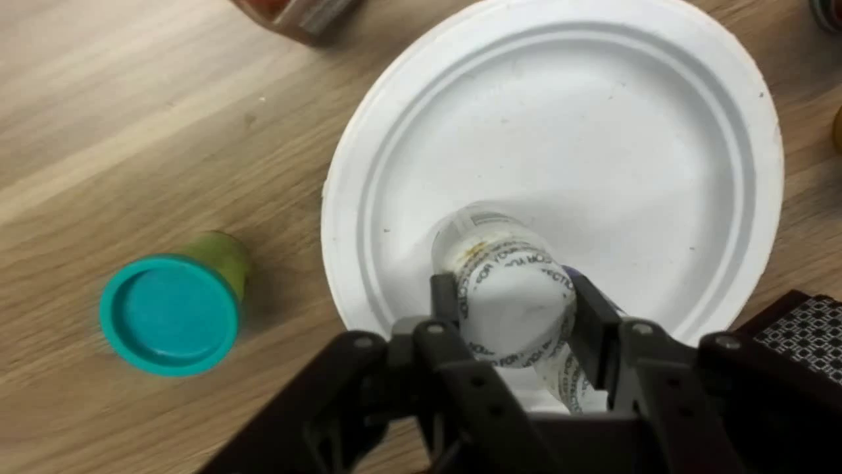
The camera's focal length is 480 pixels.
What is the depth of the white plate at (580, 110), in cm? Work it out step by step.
True size: about 20.7 cm
Edge pixels: (333, 161), (782, 174)
Size in pixels = sqrt((782 - 333)^2 + (174 - 161)^2) = 449 px
Distance from the camera = focal length * true size / size in pixels = 480 * 20.7 / 449 = 22.1 cm
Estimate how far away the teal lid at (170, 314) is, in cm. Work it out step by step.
True size: about 5.0 cm
Edge pixels: (103, 292), (234, 336)
Size in pixels = sqrt((234 - 103)^2 + (336 - 292)^2) = 138 px
Distance from the camera = focal length * true size / size in pixels = 480 * 5.0 / 138 = 17.4 cm
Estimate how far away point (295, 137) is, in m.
0.222
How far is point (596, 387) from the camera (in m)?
0.139
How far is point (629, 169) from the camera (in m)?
0.238
